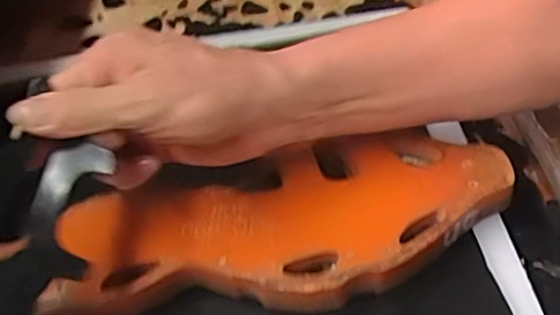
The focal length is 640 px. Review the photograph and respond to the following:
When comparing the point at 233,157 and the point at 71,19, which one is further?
the point at 71,19

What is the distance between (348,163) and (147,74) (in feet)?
0.467

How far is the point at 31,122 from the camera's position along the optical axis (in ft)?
1.061

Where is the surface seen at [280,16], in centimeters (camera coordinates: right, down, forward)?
(0.0, -13.6, 62.5)

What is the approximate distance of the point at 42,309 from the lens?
34.5 cm

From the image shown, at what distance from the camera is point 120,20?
660mm

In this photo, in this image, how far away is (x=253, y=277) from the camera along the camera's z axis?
344 mm

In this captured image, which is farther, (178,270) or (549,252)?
(549,252)

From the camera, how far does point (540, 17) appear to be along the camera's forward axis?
1.177 ft

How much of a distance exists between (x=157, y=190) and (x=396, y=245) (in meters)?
0.150

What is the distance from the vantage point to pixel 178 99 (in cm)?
31.3

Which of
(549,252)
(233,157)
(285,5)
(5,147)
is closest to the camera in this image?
(5,147)

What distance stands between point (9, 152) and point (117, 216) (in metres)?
0.093

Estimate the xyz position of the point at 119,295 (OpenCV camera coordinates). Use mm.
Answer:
(-84, 73, 347)

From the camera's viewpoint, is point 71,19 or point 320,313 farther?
point 71,19

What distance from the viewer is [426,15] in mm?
362

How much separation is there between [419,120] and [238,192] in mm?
117

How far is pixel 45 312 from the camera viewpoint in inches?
13.55

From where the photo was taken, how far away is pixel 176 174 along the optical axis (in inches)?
15.70

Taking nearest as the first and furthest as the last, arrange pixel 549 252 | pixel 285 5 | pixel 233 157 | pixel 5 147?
pixel 5 147 → pixel 233 157 → pixel 549 252 → pixel 285 5

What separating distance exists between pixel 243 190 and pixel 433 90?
0.422ft

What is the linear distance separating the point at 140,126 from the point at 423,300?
17.3 centimetres

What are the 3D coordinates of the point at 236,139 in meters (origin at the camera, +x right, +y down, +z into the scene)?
(-0.023, -0.010, 0.339)
